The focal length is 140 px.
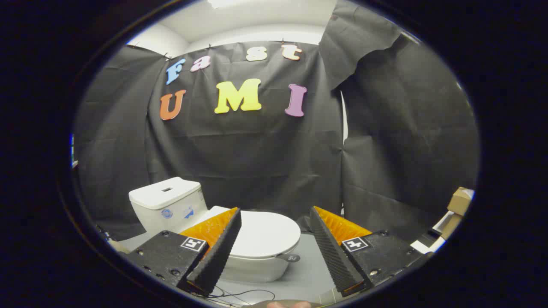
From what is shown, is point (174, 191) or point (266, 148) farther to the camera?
point (266, 148)

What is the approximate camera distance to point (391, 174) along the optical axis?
1.735ft

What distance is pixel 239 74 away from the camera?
3.244 feet

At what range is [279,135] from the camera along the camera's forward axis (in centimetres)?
110.0

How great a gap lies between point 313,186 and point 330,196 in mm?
187

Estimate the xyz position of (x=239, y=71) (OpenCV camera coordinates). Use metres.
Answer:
(-0.348, -0.877, 0.984)

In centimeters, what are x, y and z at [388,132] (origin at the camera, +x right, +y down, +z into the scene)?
(58.1, -13.9, 53.2)

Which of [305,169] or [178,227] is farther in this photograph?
[305,169]

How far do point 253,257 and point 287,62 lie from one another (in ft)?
5.015

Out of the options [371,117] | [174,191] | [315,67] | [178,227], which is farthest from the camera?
[315,67]

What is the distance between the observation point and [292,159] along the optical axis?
1135 millimetres

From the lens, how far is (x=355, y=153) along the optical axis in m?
0.843

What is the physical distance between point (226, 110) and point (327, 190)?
1.120m

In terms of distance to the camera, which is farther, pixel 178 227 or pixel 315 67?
pixel 315 67

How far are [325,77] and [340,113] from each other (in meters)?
0.416

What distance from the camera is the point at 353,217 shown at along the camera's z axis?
2.545ft

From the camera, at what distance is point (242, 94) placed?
101.5 cm

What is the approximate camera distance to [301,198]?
1.157 metres

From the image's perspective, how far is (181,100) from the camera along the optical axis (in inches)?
38.57

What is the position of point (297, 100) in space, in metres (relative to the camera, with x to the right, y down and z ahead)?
(0.163, -0.519, 1.047)

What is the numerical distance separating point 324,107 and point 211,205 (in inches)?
56.94

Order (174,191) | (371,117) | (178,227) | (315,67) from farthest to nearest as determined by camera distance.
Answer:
(315,67) > (371,117) > (174,191) > (178,227)

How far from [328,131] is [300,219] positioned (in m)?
0.914
